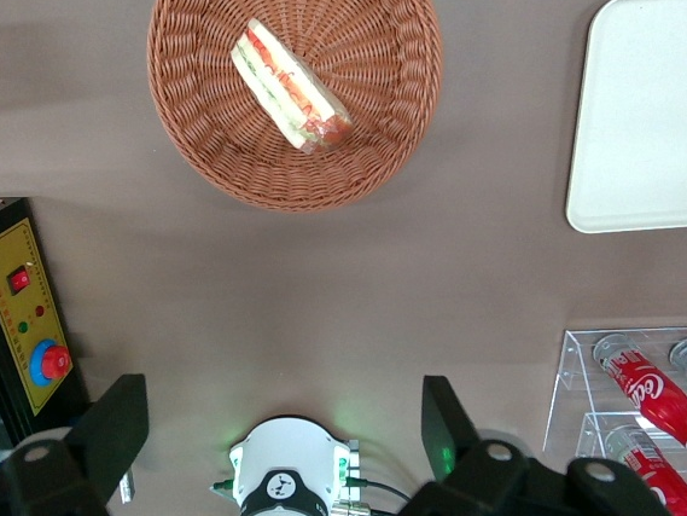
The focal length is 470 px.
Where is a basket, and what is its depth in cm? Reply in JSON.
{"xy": [345, 1], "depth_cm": 47.7}
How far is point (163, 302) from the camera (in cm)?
63.9
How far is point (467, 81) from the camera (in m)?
0.514
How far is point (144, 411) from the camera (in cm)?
14.9
